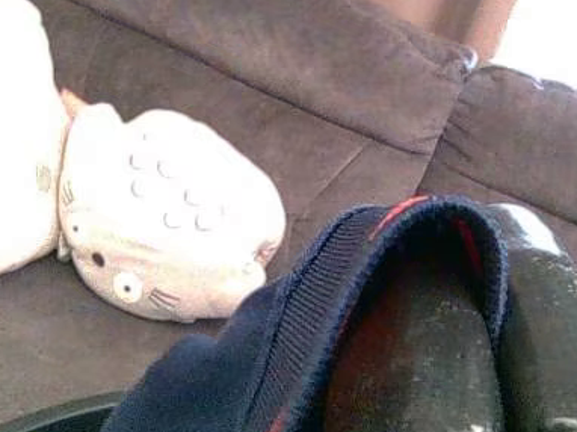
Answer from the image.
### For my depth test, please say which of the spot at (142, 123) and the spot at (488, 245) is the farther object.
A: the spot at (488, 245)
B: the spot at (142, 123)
B

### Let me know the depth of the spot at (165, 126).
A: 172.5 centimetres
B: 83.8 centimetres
B

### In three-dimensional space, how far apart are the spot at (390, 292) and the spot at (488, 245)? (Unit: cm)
1.2 centimetres

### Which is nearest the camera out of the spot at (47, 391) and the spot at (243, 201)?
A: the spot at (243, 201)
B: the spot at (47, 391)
B

